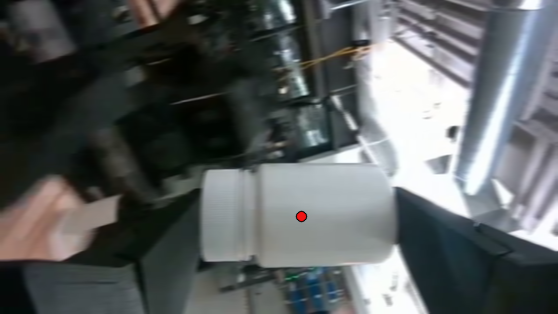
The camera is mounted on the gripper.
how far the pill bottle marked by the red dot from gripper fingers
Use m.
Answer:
approx. 0.012 meters
